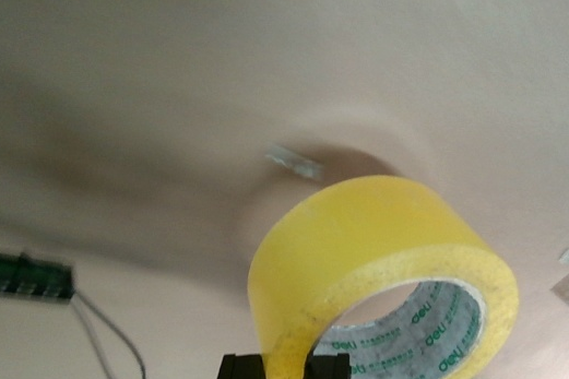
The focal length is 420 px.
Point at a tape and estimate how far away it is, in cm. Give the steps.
Position in the image: (368, 236)
Edges: (256, 324), (508, 268)
Apparent size = sqrt((508 - 256)^2 + (324 - 268)^2) = 258 px
Physical size ≈ 9.2 cm
Depth = focal length * physical size / apparent size = 420 * 9.2 / 258 = 15.0 cm
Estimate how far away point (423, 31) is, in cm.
19.3
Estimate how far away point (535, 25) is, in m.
0.200
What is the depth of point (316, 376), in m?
0.133
